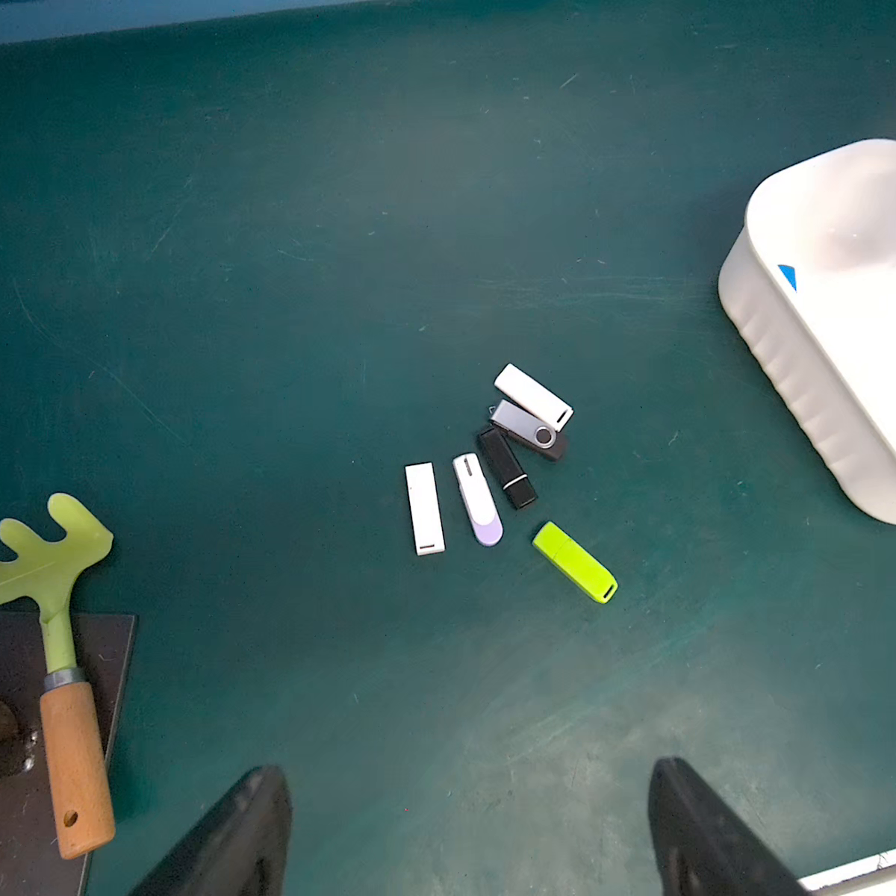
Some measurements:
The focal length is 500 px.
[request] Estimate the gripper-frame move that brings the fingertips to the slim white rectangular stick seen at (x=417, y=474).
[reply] It's 3.6 cm to the left, 6.4 cm down and 22.5 cm forward in the gripper's frame.
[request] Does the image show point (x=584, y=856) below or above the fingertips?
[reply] In the image, point (x=584, y=856) is below the fingertips.
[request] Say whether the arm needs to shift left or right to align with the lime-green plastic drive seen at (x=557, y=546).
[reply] Should be right.
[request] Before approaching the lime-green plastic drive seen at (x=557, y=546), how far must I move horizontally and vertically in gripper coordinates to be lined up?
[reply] In gripper coordinates, pointing the fingers straight at the lime-green plastic drive seen at (x=557, y=546) calls for a shift of 5.3 cm to the right and 9.8 cm down.
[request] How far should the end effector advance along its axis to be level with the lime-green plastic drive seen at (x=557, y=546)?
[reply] The lime-green plastic drive seen at (x=557, y=546): 19.9 cm.
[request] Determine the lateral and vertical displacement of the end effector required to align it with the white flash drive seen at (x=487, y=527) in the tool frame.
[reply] The in-plane displacement from the gripper axis to the white flash drive seen at (x=487, y=527) amounts to 0.9 cm to the right and 8.7 cm down.
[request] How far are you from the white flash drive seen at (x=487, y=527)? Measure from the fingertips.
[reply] Approximately 22.1 cm.
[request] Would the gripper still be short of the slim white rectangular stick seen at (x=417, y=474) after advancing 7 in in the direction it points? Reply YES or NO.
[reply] YES
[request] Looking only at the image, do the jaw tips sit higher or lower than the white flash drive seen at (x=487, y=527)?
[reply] The jaw tips are lower in the image.
